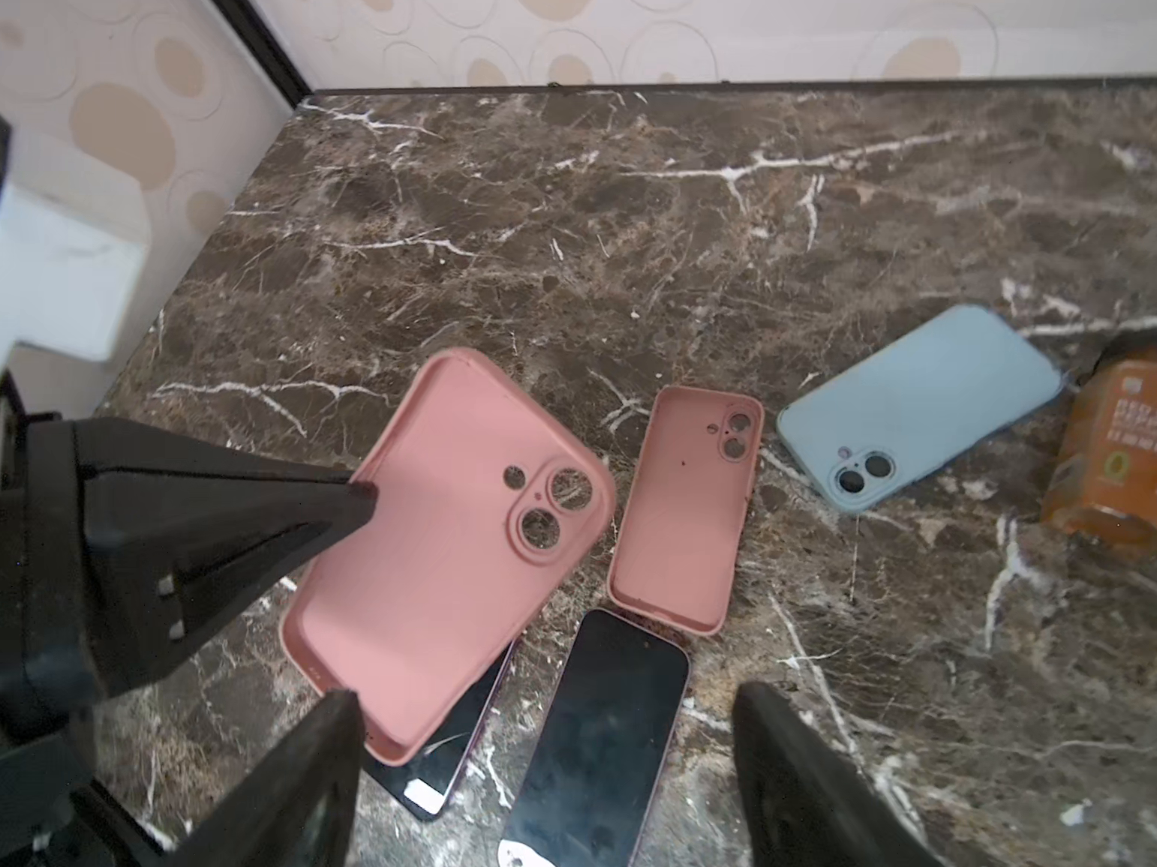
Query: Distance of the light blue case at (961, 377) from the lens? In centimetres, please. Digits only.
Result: 31.2
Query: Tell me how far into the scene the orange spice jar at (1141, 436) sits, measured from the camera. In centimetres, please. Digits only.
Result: 24.5
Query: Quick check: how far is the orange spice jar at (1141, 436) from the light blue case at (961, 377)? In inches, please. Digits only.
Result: 3.2
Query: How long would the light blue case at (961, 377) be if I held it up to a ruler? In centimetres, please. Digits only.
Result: 15.1
